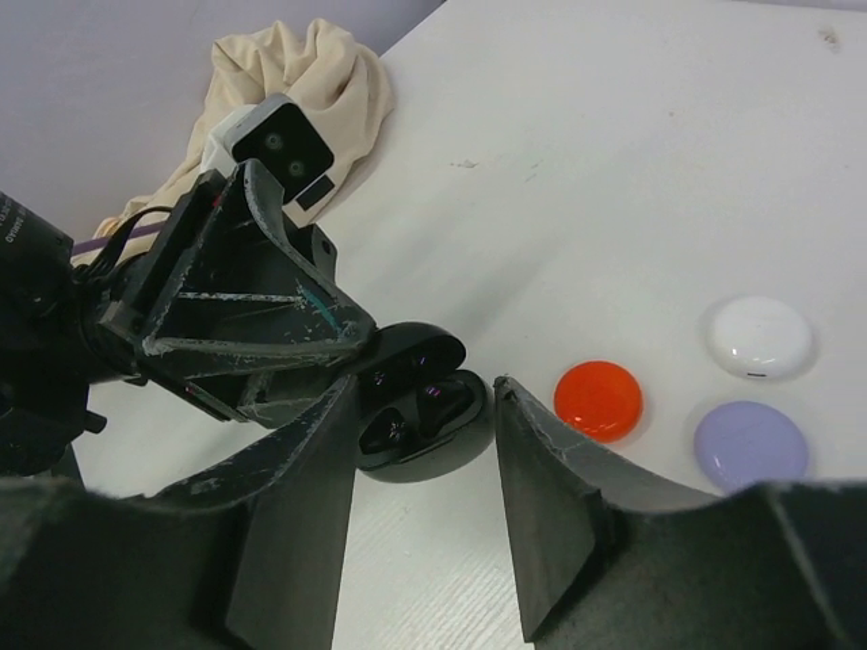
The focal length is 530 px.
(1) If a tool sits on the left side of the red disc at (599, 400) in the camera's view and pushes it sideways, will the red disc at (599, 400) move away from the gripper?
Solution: yes
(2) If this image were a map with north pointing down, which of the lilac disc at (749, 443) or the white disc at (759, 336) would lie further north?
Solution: the lilac disc
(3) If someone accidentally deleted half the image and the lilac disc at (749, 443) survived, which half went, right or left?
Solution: left
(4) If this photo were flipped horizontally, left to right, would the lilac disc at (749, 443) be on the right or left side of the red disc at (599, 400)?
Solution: left
